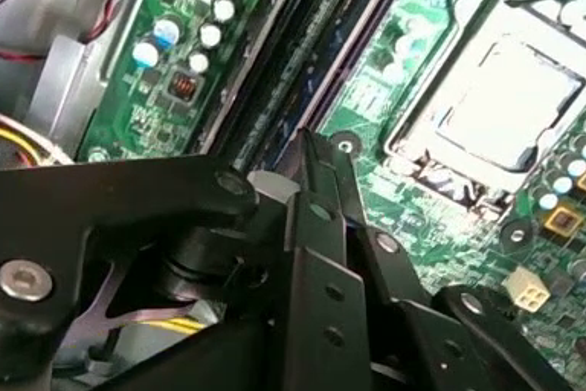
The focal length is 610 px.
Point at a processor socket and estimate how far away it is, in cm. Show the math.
Location: (513, 77)
Endpoints: (465, 176), (550, 0)
Apparent size = sqrt((550 - 465)^2 + (176 - 0)^2) = 195 px
Actual size ≈ 6.1 cm
Distance = focal length * actual size / apparent size = 610 * 6.1 / 195 = 19.1 cm
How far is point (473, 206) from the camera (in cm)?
21.7
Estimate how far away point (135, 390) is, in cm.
6.9
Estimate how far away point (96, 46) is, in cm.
20.2
